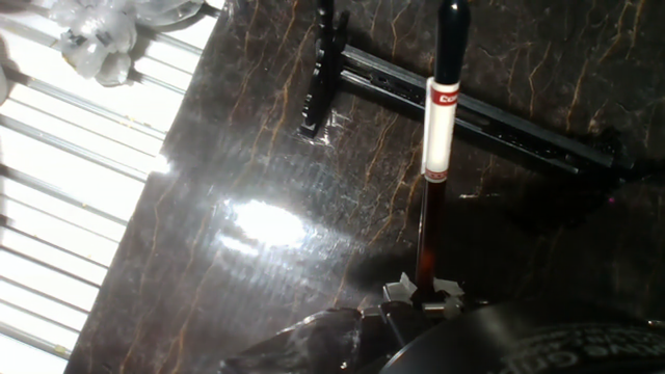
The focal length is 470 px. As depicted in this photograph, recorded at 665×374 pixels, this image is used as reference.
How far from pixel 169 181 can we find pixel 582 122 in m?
0.413

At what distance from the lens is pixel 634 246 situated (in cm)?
46.5

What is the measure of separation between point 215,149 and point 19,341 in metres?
0.261

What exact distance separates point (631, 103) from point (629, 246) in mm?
144

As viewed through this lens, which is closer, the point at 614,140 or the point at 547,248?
the point at 614,140

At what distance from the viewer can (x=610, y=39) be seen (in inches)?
18.86

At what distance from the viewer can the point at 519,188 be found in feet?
1.529

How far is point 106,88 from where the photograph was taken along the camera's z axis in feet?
1.528

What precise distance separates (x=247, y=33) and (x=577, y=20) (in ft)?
1.093

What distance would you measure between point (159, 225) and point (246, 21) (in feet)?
0.721

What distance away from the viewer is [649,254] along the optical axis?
1.526ft

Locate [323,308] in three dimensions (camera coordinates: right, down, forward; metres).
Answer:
(-0.015, 0.114, 0.453)

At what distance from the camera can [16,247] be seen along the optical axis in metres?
0.454

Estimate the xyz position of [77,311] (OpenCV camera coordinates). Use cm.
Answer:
(-25.0, 11.5, 45.0)

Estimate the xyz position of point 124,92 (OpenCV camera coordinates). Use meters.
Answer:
(-0.212, -0.096, 0.466)

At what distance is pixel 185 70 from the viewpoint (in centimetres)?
46.9

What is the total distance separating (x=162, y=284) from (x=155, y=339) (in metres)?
0.052

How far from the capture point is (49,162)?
1.508ft

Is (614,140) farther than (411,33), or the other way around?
(411,33)

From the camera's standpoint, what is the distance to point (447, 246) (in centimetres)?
46.1

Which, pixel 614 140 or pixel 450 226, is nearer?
pixel 614 140
